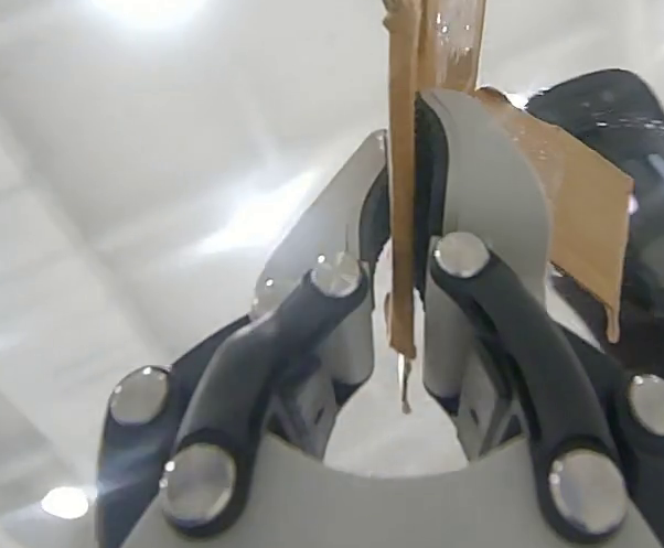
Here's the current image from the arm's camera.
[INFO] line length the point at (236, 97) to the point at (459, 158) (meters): 3.6
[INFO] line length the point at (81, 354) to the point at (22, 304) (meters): 0.5
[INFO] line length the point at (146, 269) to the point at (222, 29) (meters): 1.8
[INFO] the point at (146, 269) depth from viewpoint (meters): 3.9
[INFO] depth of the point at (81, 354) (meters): 4.2
